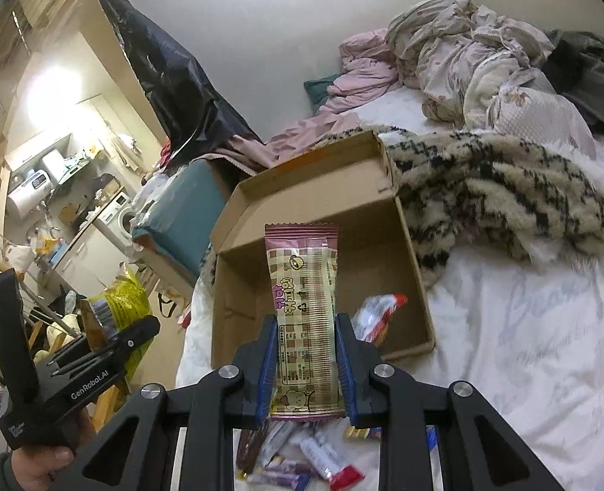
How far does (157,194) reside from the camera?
0.866 metres

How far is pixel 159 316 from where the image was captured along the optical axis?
5.287ft

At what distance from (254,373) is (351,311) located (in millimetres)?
309

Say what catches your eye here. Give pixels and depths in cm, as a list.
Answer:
- striped fuzzy blanket (509,194): 25.9 cm
- pink checked snack bar (306,309): 11.3 cm
- yellow bag (121,309): 18.0 cm

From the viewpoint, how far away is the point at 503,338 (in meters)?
0.226

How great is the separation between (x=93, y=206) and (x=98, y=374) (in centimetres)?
312.8

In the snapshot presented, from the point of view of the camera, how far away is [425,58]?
0.764m

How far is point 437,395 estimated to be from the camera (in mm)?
63

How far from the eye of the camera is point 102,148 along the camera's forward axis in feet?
7.484

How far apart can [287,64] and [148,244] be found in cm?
135.8

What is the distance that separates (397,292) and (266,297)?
0.727ft

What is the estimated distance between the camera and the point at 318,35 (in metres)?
1.189

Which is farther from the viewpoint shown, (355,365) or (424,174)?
(424,174)

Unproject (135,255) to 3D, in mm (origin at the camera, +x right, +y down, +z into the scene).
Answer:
(-691, 33, 930)

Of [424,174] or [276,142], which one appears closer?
[424,174]

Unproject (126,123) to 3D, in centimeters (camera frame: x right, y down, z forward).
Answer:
(-237.6, -167.3, 268.4)

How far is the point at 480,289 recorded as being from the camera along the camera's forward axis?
28.3cm

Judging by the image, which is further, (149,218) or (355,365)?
(149,218)
